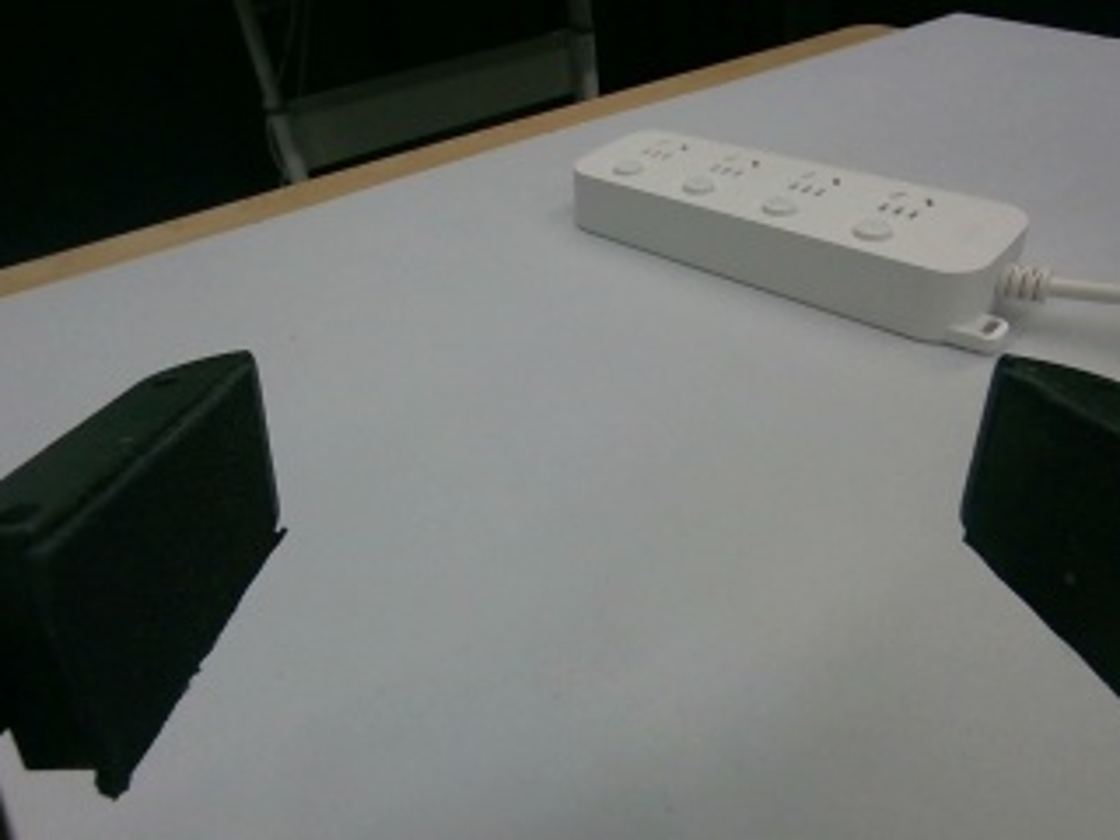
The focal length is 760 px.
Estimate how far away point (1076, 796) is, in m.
0.16
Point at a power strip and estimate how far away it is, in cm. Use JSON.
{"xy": [883, 250], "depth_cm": 29.5}
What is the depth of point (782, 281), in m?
0.33
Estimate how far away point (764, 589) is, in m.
0.21
